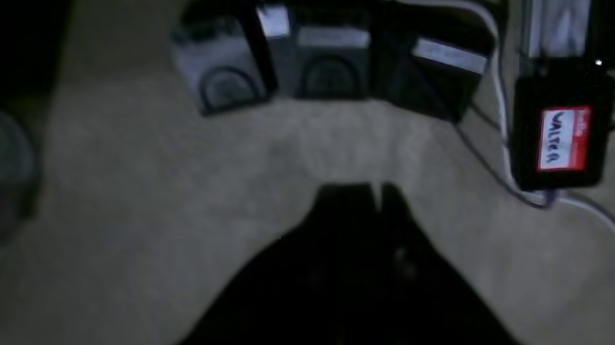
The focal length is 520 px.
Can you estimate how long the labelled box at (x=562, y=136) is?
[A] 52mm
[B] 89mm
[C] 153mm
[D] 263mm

C

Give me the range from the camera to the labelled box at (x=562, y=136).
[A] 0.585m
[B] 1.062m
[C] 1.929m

A

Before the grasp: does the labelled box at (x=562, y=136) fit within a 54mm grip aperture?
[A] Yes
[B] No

B

